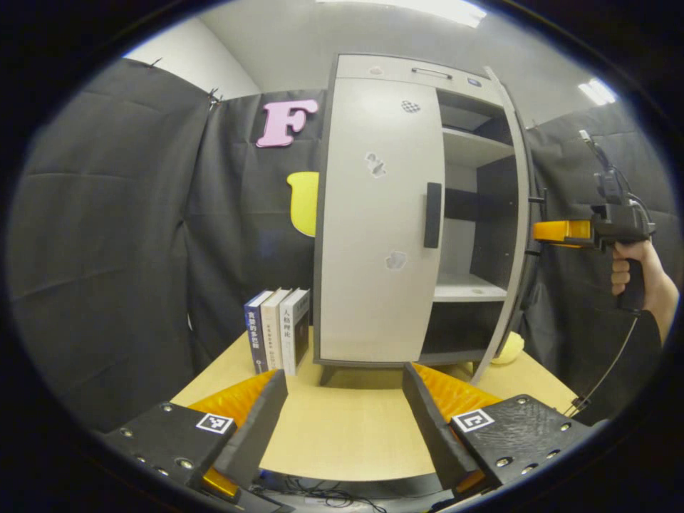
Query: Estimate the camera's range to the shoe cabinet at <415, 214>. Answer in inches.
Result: Approximately 18.8 inches.
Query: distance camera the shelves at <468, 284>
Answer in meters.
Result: Looks like 0.593 meters.
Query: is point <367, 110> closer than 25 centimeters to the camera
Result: No
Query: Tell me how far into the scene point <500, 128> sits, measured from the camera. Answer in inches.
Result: About 17.5 inches.
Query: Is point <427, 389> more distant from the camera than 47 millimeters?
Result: Yes
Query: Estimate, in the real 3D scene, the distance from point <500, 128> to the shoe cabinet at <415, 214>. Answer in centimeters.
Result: Around 44.7 centimeters.
